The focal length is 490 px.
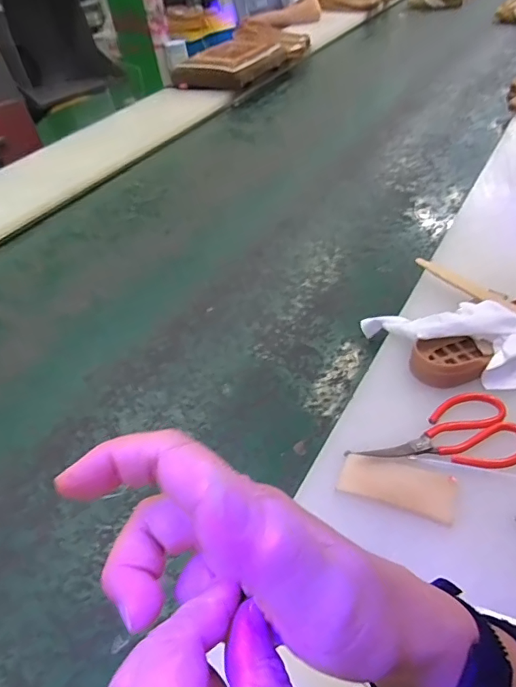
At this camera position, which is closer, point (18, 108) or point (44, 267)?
point (44, 267)

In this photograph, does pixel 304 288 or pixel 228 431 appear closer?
pixel 228 431

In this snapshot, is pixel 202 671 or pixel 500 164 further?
pixel 500 164

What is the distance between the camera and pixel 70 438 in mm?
663

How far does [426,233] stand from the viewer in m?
0.983

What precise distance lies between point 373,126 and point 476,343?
3.409 feet

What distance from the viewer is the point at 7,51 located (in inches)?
66.76

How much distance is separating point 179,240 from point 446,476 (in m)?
0.765

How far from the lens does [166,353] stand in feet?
2.559

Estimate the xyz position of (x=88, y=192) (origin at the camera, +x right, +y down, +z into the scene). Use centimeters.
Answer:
(-41.0, -35.9, 129.3)

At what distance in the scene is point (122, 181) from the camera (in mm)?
1334

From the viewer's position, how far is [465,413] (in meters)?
0.543

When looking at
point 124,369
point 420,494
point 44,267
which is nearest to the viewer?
point 420,494

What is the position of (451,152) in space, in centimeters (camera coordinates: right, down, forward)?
(48.8, -47.4, 127.4)

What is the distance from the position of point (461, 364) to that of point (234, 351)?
33.5cm

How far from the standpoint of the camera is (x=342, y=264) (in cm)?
93.5

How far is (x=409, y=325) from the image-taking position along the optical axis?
2.126 feet

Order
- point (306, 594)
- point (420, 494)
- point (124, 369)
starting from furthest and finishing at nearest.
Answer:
point (124, 369), point (420, 494), point (306, 594)

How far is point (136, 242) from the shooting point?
1079 millimetres

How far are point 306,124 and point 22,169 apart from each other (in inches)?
30.49

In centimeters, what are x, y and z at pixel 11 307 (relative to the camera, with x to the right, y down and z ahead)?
(-44.3, -6.0, 93.9)

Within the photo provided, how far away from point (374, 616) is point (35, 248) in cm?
112.0

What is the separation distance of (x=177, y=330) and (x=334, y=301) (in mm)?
264
